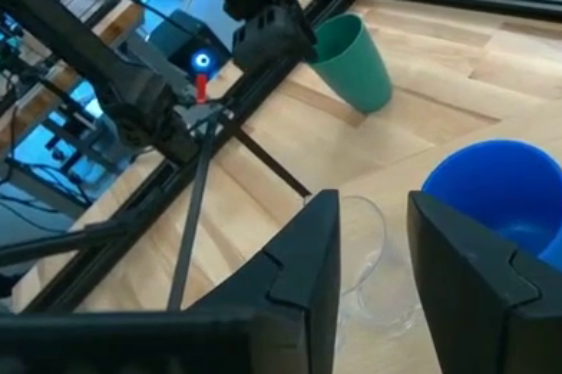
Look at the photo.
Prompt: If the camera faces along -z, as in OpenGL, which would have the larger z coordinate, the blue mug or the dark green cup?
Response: the blue mug

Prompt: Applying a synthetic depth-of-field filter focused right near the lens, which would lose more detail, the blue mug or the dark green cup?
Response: the dark green cup

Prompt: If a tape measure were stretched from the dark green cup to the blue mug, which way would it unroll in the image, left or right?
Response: right

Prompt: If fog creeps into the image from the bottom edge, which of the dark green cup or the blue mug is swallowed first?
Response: the blue mug

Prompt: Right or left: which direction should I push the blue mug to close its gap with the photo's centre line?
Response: left

